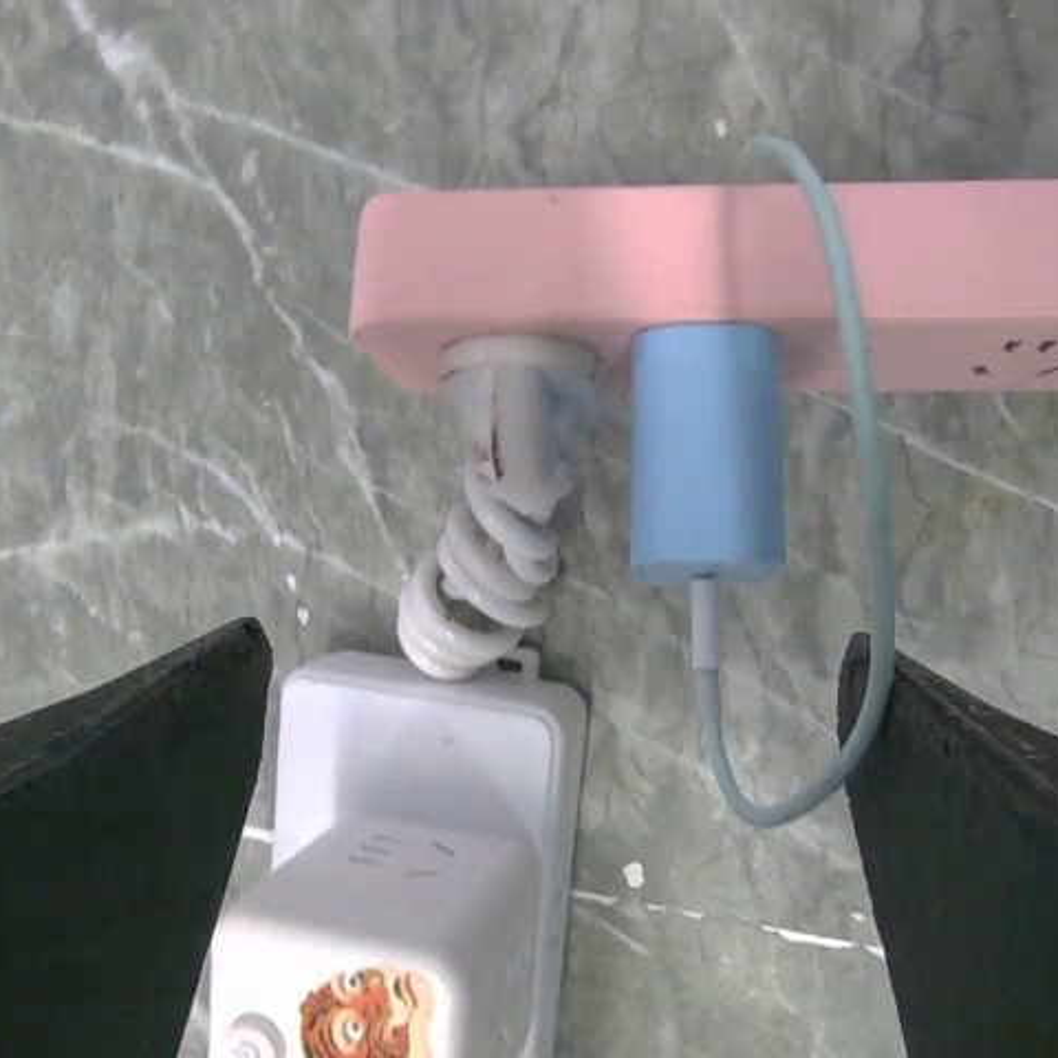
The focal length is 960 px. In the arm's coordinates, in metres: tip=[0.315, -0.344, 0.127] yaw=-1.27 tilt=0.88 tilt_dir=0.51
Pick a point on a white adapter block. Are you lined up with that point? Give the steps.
White adapter block: pixel (391, 946)
Where the gripper would land, going straight down: (672, 585)
Error right in the picture: about -0.042 m
Error up in the picture: about -0.067 m
Picture right, in the arm's axes = (cos(yaw), sin(yaw)) = (cos(-1.27), sin(-1.27)) = (0.296, -0.955)
Picture up, in the arm's axes = (-sin(yaw), cos(yaw)) = (0.955, 0.296)
Move = error right * picture right + error up * picture up = -0.042 * (0.296, -0.955) + (-0.067) * (0.955, 0.296) = (-0.076, 0.020) m
Goal = tip + move = (0.315, -0.344) + (-0.076, 0.020) = (0.239, -0.324) m
Distance to move = sqrt((-0.076)^2 + 0.020^2) = 0.079 m
Lined up (within 0.02 m)? 0.079 >= 0.02, so no
